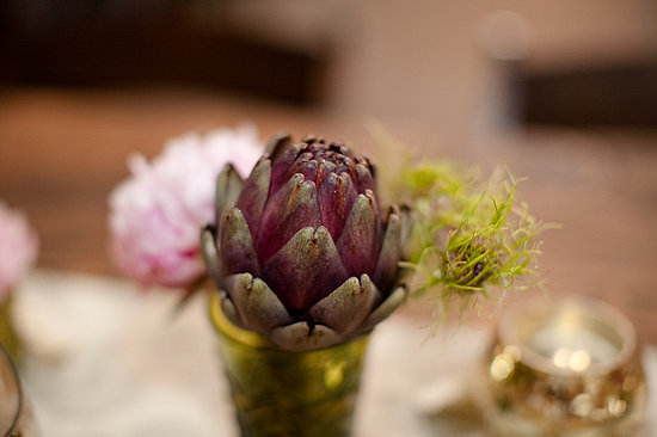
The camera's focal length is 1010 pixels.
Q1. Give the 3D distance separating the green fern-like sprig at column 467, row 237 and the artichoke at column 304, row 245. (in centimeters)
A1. 6.7 cm

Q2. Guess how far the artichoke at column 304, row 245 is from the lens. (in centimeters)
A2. 38.1 cm

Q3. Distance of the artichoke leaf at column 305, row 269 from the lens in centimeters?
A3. 38.5 cm

